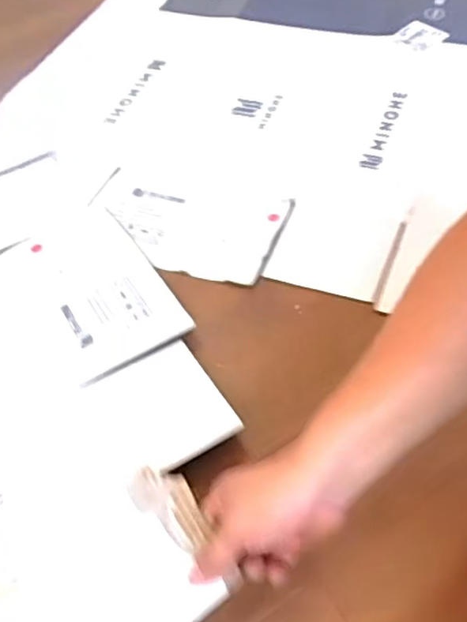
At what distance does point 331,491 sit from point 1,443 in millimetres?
358

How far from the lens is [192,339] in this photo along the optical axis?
27.03 inches

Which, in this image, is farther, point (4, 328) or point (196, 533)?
point (4, 328)

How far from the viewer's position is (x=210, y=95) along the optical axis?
39.12 inches

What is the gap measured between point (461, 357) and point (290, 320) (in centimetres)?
31.3

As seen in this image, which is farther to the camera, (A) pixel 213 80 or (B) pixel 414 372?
(A) pixel 213 80

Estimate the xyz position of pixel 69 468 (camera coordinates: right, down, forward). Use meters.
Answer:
(-0.152, 0.148, 0.580)

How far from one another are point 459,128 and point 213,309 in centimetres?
48.5

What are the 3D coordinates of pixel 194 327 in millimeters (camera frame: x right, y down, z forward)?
(-42, 19, 687)

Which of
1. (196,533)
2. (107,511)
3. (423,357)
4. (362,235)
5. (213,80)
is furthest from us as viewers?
(213,80)

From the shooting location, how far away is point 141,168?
0.897m

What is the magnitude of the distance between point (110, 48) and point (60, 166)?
0.312 meters

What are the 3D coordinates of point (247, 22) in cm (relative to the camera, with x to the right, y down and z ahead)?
(2.7, -51.5, 113.0)

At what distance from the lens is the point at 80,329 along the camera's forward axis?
0.706m

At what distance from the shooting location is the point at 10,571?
525 millimetres

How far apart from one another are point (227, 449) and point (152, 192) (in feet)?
1.352

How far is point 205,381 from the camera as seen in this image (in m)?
0.636

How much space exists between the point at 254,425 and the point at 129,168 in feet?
1.488

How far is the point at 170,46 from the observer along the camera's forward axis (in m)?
1.125

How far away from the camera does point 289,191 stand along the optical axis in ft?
2.708

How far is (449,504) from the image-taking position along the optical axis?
551mm

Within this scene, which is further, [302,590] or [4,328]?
[4,328]

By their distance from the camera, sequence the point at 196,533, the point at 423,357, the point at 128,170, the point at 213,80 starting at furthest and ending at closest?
the point at 213,80, the point at 128,170, the point at 196,533, the point at 423,357
